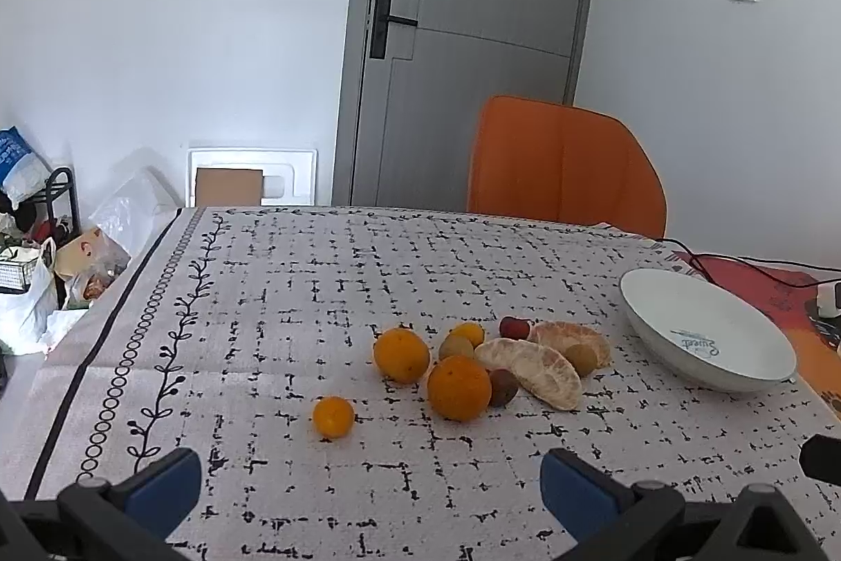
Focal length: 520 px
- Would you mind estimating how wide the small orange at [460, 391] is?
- 41 mm
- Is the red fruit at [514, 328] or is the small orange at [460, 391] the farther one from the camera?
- the red fruit
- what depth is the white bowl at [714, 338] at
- 463 mm
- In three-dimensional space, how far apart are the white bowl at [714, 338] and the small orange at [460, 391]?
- 341 mm
